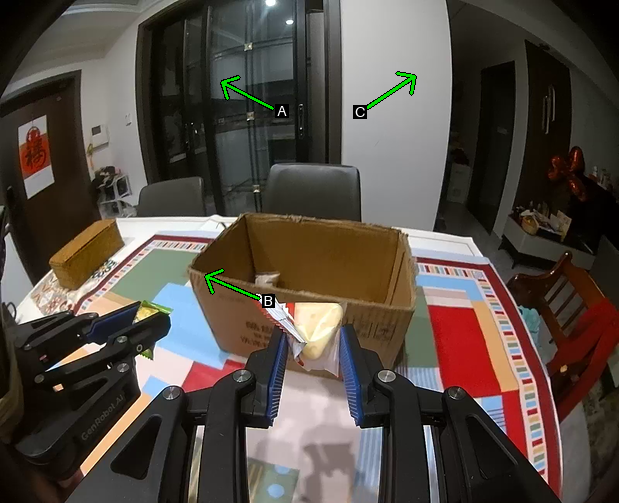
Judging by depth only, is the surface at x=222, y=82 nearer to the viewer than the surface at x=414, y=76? No.
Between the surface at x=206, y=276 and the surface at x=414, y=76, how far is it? 134.6 cm.
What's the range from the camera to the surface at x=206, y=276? 22.5 cm.
